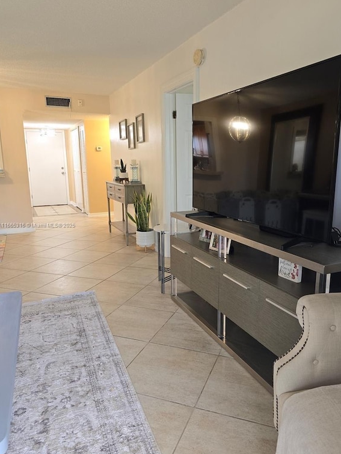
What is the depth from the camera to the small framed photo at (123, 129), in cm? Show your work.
Edge pixels: (123, 119), (123, 140)
Physical size across the line of sight: about 33.9 cm
Size in pixels = 140 - 119 = 21 px
Focal length: about 330 px
Depth = focal length * physical size / size in pixels = 330 * 33.9 / 21 = 532.7 cm
